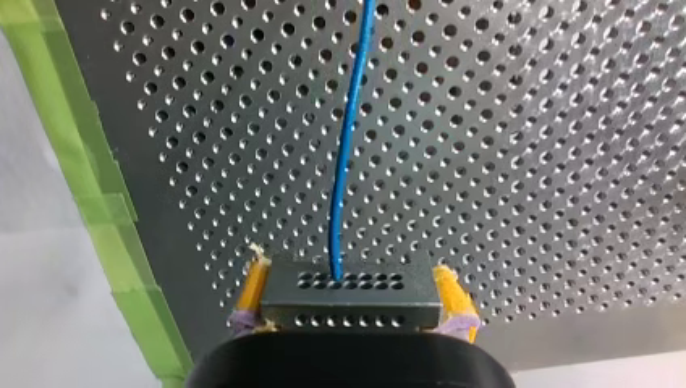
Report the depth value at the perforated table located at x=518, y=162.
35.7 cm.
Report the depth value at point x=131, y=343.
44.9 cm.
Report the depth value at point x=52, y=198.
37.6 cm.
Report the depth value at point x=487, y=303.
41.7 cm.
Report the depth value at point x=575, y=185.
36.1 cm.
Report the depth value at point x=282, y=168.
35.8 cm.
